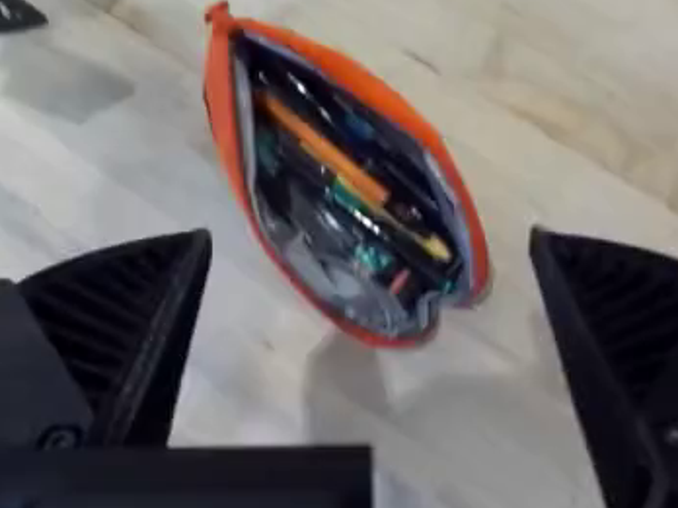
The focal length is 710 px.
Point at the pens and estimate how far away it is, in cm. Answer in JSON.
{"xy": [336, 180], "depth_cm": 42.7}
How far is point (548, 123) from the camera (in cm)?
46.9
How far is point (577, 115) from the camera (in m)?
0.47
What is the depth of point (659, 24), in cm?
48.0
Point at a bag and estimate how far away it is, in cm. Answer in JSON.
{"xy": [240, 156], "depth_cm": 37.4}
